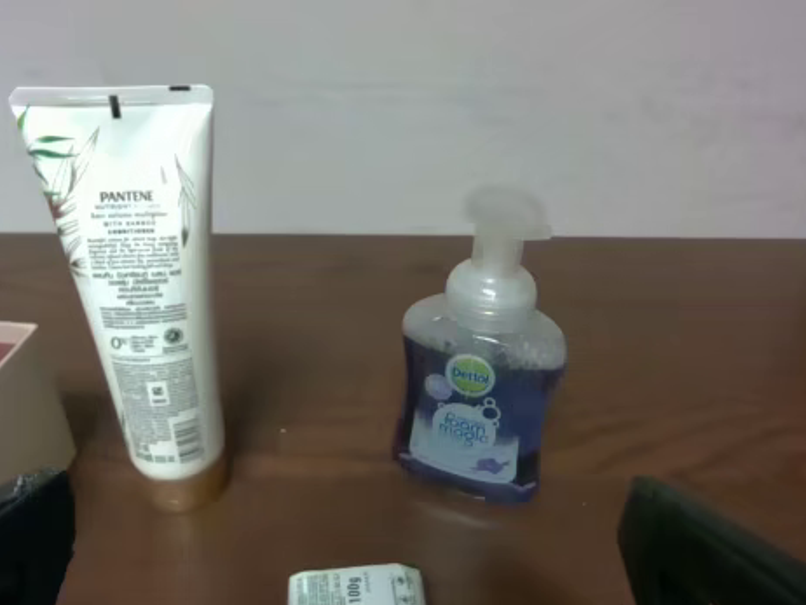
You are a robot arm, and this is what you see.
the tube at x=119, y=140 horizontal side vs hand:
left
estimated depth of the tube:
21.9 cm
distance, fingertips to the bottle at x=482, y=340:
18.9 cm
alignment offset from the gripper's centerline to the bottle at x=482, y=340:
right by 6.7 cm; down by 5.4 cm
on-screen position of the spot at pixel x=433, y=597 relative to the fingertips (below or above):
below
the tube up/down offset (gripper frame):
up by 4.1 cm
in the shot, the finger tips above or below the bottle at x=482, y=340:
below
